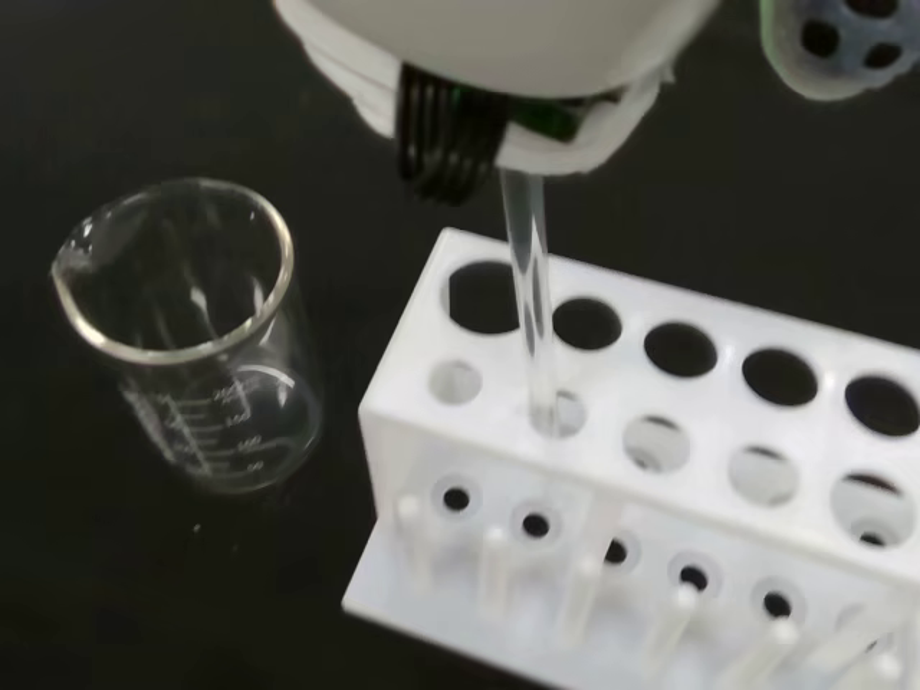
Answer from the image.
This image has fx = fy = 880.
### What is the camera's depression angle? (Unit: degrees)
57°

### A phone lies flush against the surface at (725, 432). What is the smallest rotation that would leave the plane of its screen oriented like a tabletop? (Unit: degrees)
1°

